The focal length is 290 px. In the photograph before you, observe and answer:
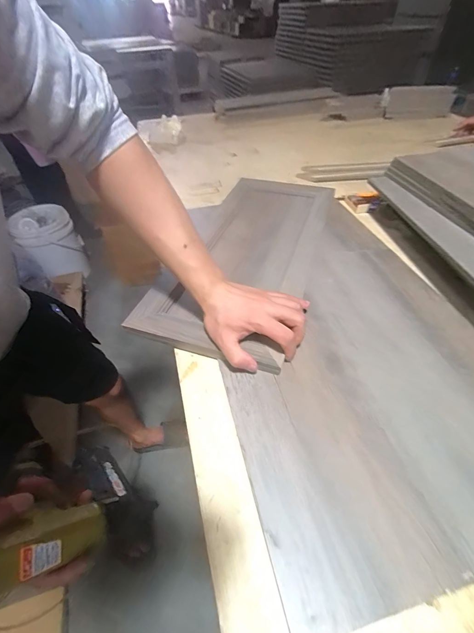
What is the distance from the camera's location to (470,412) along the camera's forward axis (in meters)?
0.323

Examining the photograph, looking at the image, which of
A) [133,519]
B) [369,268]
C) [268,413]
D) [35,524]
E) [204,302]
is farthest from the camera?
[133,519]

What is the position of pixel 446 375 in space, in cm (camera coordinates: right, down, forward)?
(27.2, 8.0, 36.2)

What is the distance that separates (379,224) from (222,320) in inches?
18.41

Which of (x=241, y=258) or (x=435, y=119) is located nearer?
(x=241, y=258)

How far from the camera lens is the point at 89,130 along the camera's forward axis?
0.291 meters

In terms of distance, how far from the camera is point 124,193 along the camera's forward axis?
13.26 inches

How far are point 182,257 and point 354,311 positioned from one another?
0.274 meters

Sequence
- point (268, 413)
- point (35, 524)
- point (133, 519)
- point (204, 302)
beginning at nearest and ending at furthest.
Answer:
point (35, 524) → point (268, 413) → point (204, 302) → point (133, 519)

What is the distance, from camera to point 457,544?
23.4cm

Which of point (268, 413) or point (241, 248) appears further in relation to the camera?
point (241, 248)

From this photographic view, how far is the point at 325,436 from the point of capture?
1.020ft

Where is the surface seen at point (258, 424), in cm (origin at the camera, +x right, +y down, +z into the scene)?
(2.6, 12.7, 32.1)

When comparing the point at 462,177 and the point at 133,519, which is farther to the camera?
the point at 133,519

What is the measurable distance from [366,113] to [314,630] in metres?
1.468

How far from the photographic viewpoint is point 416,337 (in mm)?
408

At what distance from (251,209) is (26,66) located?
0.462m

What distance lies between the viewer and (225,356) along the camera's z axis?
0.372 metres

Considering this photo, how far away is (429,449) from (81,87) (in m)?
0.486

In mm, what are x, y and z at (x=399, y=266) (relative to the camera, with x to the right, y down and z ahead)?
(296, -84, 527)

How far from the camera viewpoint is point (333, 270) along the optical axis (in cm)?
51.9

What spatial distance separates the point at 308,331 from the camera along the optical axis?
42.2 cm

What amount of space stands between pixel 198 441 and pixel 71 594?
946 mm
